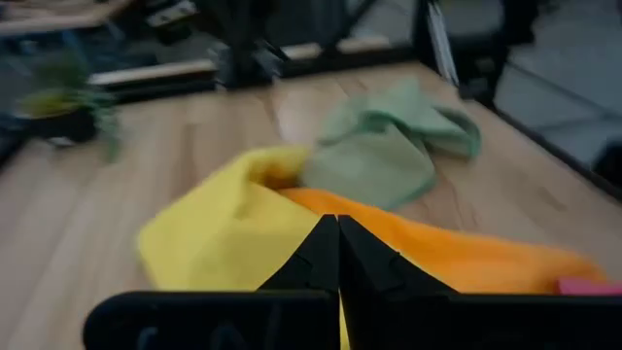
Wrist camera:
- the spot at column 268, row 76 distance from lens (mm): 617
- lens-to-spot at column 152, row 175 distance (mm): 418
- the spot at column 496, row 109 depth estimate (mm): 502
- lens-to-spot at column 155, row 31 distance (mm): 304
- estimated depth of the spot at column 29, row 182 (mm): 420
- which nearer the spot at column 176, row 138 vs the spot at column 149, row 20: spot at column 149, row 20
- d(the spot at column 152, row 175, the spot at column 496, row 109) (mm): 526
